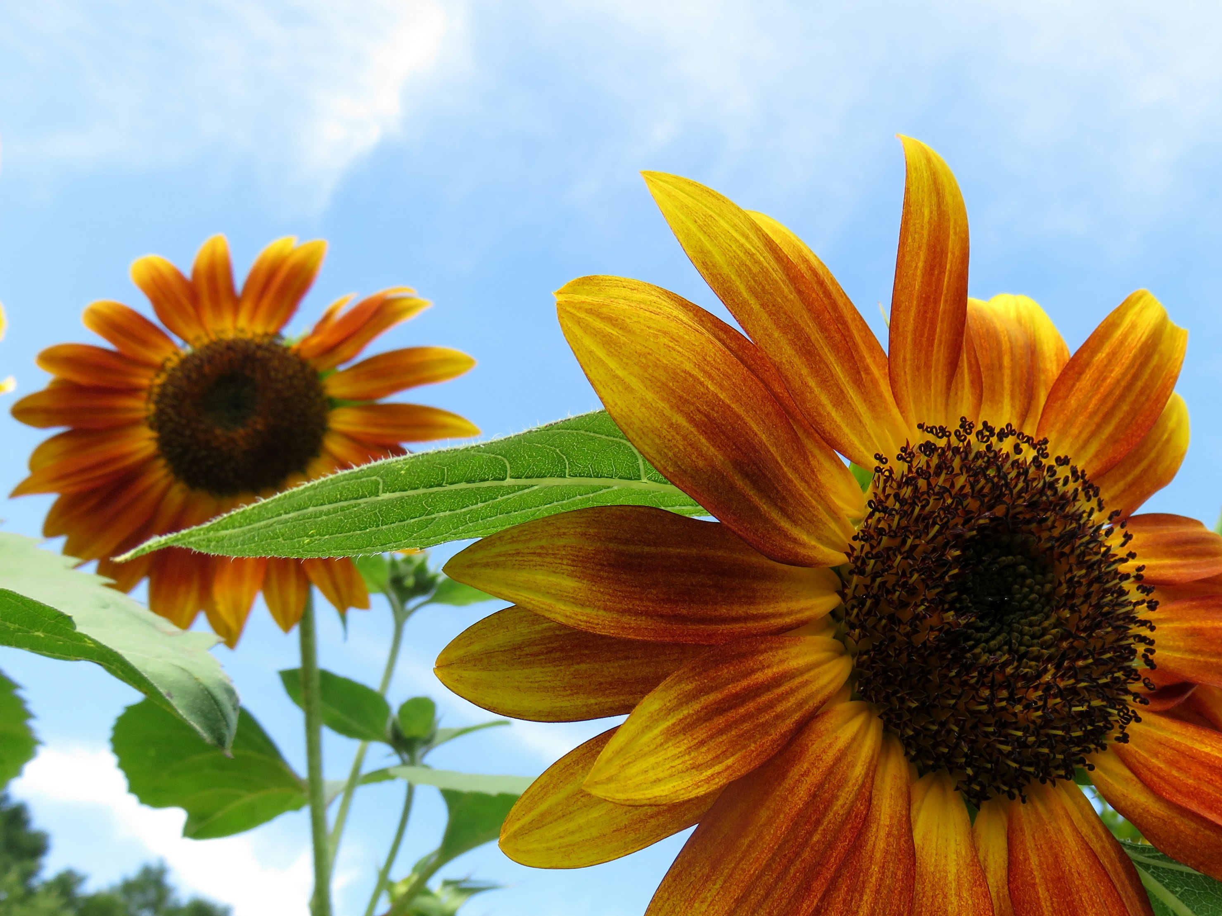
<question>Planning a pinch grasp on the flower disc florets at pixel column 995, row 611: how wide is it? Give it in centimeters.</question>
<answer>about 4.7 cm</answer>
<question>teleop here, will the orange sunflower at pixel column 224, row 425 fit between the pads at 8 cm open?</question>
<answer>no</answer>
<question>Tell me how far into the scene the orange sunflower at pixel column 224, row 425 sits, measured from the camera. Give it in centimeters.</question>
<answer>about 57.3 cm</answer>
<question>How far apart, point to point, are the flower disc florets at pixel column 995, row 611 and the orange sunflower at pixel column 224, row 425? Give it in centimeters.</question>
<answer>about 38.9 cm</answer>
